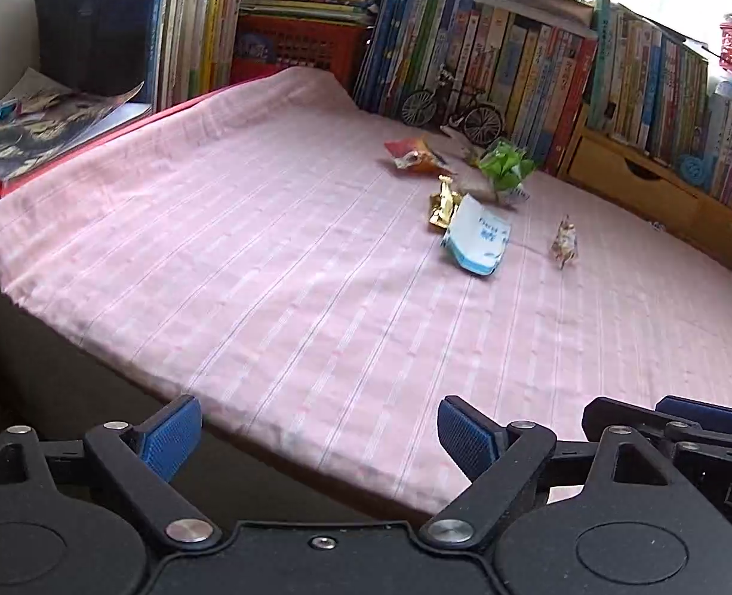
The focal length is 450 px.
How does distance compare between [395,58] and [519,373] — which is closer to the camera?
[519,373]

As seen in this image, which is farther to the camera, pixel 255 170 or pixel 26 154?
pixel 255 170

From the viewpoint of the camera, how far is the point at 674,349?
372 millimetres

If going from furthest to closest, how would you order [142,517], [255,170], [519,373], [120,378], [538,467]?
[255,170] > [519,373] > [120,378] > [538,467] > [142,517]

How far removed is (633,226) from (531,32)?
1.103ft

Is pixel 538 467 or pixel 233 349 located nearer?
pixel 538 467

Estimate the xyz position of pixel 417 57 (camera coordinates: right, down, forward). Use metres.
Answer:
(0.090, -0.385, 0.646)

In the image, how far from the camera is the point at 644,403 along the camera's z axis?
0.31 m

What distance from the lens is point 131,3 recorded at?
391 millimetres

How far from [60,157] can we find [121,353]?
0.750ft

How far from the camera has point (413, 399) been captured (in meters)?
0.27

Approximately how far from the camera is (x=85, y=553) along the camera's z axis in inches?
1.81

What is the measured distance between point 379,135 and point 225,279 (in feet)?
1.23

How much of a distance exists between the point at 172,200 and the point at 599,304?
42.1 cm

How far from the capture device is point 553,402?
0.29 meters

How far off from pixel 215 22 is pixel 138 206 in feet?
1.34

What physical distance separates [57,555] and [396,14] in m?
0.73

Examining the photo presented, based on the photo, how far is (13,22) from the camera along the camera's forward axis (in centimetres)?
36.7

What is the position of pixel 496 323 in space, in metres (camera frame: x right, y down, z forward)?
(0.103, 0.020, 0.343)

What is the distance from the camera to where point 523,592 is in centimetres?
4.6

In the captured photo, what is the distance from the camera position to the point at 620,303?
41.0cm

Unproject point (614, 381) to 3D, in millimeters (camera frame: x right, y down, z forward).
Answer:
(205, 68, 322)

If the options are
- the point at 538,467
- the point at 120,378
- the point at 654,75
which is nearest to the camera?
the point at 538,467
